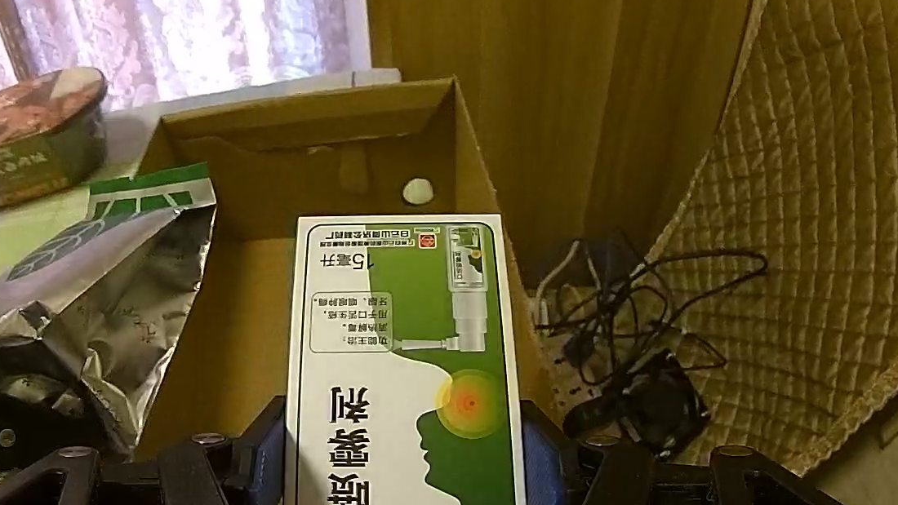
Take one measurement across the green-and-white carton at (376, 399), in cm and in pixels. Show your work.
Physical span ~ 4.7 cm
Edges: (286, 400), (518, 398)
Span in the image = sqrt((518 - 286)**2 + (400 - 398)**2) = 232 px
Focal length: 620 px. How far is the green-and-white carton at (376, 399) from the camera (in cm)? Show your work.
Distance = focal length * physical span / span in the image = 620 * 4.7 / 232 = 12.6 cm
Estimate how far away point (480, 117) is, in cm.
74.5
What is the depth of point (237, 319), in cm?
43.5
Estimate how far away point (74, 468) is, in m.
0.077
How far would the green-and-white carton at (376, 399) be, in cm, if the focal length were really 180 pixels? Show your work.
Distance = focal length * physical span / span in the image = 180 * 4.7 / 232 = 3.6 cm
